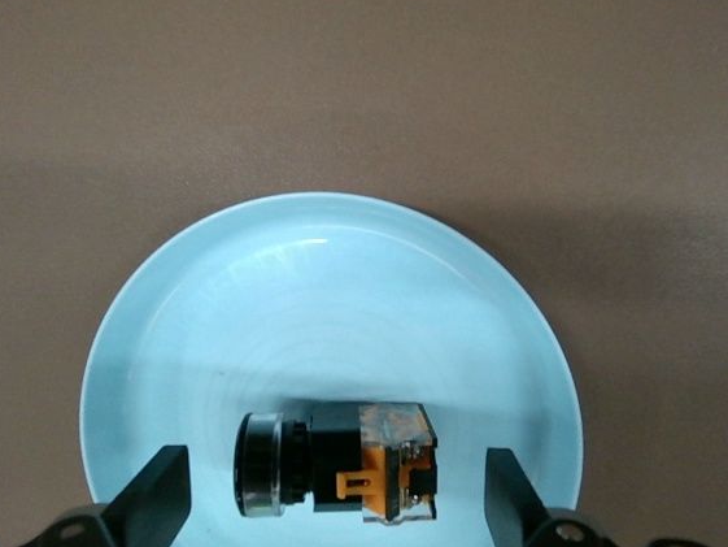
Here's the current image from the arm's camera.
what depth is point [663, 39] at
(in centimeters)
17.2 centimeters or so.
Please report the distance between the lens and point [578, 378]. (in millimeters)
187 millimeters, roughly.
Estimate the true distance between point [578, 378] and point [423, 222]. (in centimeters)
It comes to 8.5 centimeters.
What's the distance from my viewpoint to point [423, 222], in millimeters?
Depth: 170 millimeters.
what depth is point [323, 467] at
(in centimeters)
Depth: 16.3 centimeters.
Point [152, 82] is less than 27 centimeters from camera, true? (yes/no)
yes
